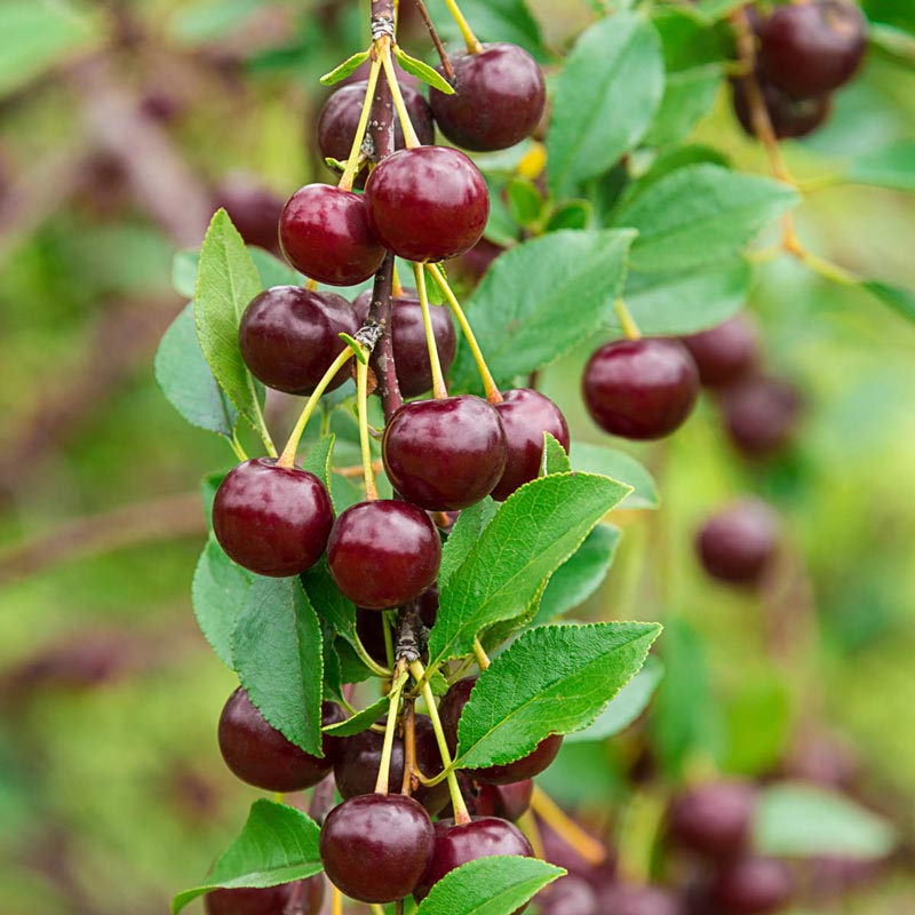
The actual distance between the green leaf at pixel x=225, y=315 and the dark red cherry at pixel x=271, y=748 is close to 6.6 centimeters.
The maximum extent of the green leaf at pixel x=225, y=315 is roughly 3.5 centimeters.
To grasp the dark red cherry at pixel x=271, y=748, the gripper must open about 1.8 centimeters.
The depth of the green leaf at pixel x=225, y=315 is 30.1 centimeters.
